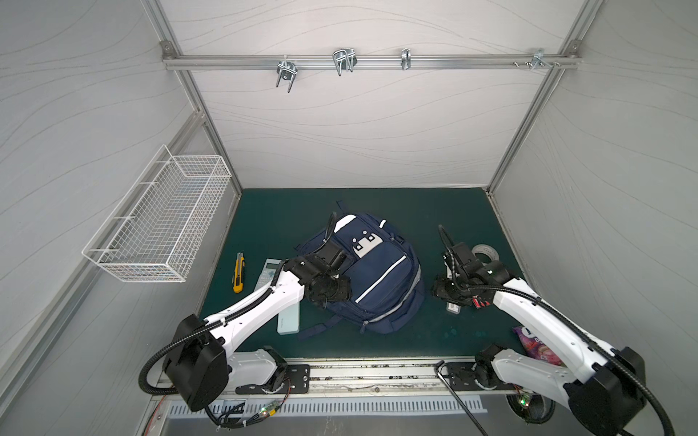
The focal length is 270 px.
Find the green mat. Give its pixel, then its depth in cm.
(254, 210), 120.2 cm
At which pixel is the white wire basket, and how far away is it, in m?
(183, 194), 0.780 m
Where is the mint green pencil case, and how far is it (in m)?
(289, 319), 0.839 m
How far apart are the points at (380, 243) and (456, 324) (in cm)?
36.3
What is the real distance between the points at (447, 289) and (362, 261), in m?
0.320
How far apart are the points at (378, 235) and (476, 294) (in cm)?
46.5
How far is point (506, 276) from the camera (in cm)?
55.2
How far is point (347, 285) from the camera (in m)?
0.714
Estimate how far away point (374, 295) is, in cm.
84.6
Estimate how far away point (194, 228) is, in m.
0.646
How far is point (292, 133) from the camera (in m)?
1.052
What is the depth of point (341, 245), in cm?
98.3
